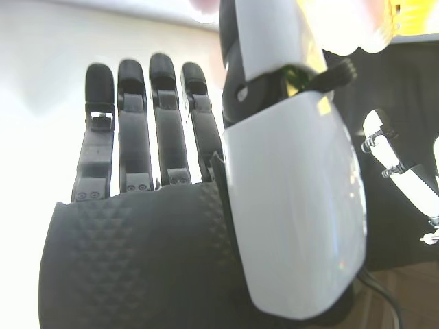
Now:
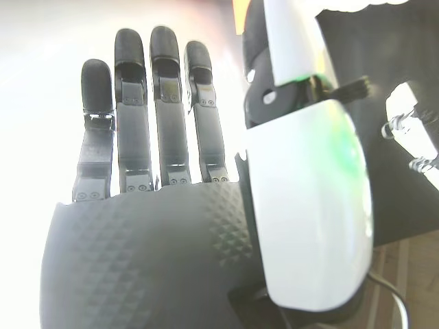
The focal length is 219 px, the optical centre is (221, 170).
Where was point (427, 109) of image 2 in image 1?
[390, 128]
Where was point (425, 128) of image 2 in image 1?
[389, 142]
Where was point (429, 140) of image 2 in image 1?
[392, 151]
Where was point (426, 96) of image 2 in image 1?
[389, 120]
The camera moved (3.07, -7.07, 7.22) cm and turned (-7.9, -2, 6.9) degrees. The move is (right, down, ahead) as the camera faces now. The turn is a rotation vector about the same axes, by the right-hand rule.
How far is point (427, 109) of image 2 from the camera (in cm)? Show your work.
Same point in image 1: (390, 128)
Lens distortion: too large to triangulate
Depth ≈ 23.0 cm
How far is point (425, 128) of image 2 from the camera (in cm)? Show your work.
Same point in image 1: (389, 142)
Lens distortion: too large to triangulate
Depth ≈ 23.2 cm
